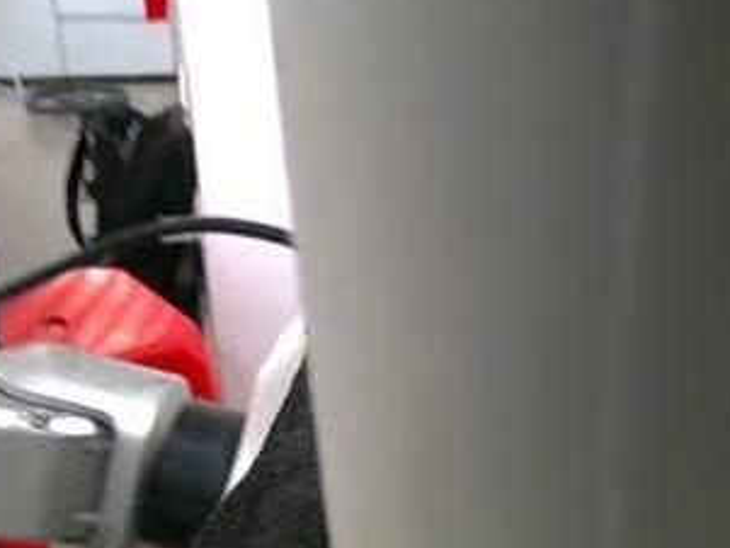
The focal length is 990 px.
- what's the real distance the spot at pixel [64, 396] to the spot at pixel [105, 466]
Use cm. Reply in plain English.
- Around 2.2 cm, point to point.
- What's the range from the camera to the spot at pixel [394, 277]? Use cm. Reply in plain English.
- Roughly 5.6 cm.
- Along the viewing direction, how far away is the spot at pixel [314, 316]? Use cm. Reply in plain English.
- I'd estimate 6.4 cm.
- Compare the depth of the spot at pixel [64, 396] and the spot at pixel [595, 461]. Which is farther? Reply in plain English.
- The more distant is the spot at pixel [64, 396].
